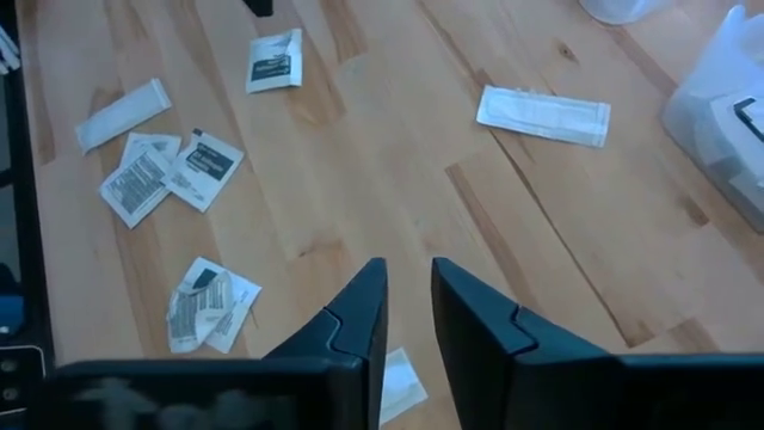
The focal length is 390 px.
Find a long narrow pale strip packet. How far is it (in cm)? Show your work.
Location: (558, 118)
Opposite edges: (479, 107), (608, 126)
Span in pixels = √((608 − 479)² + (126 − 107)²) = 130 px
True span ≈ 9.1 cm
Distance from the camera = focal length × true span ÷ span in pixels = 390 × 9.1 ÷ 130 = 27.3 cm
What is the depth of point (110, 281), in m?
0.296
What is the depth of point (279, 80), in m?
0.330
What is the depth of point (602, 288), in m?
0.242
